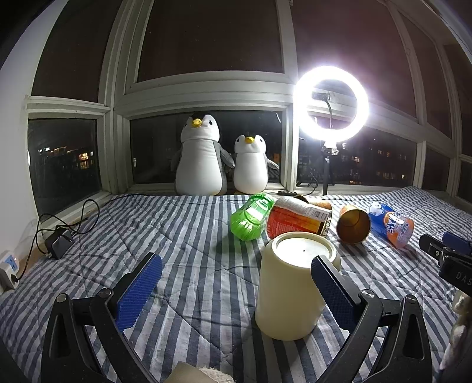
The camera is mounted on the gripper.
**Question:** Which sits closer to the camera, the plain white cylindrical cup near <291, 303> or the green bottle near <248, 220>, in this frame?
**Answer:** the plain white cylindrical cup

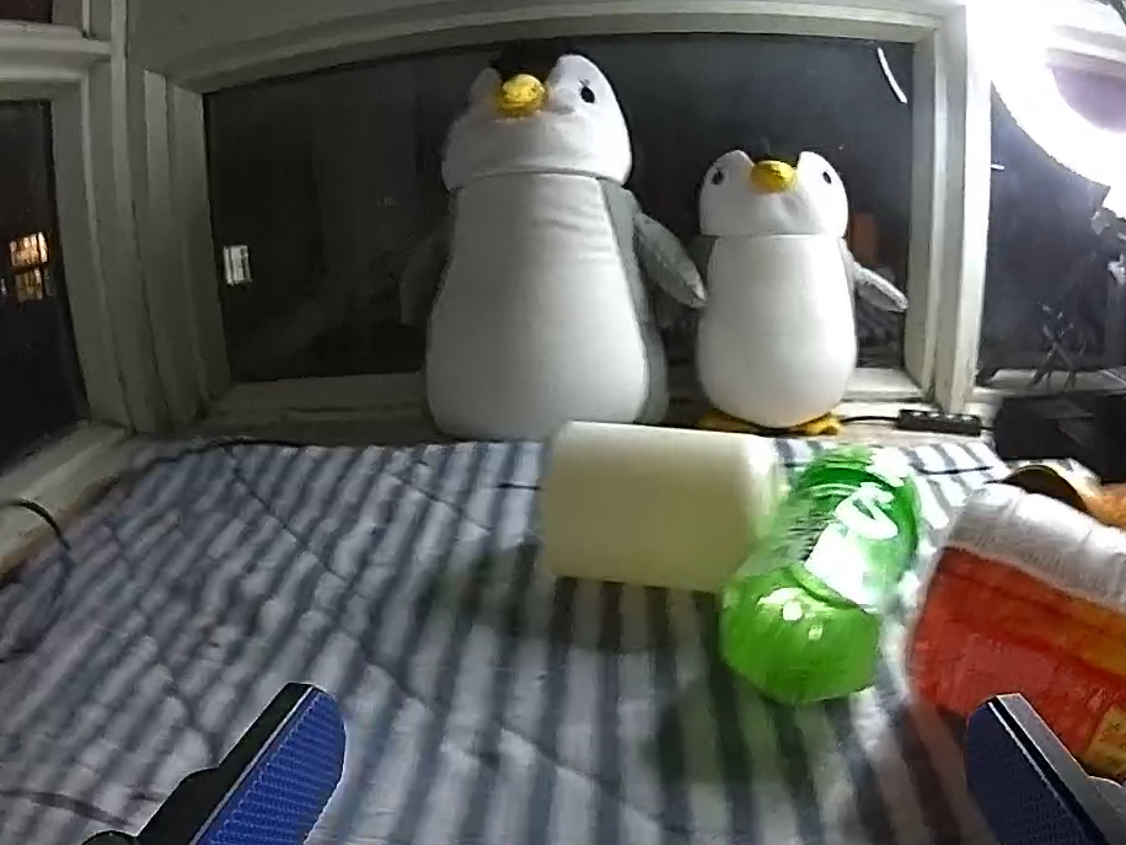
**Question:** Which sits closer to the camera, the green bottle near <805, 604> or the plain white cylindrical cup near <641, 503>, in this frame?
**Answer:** the green bottle

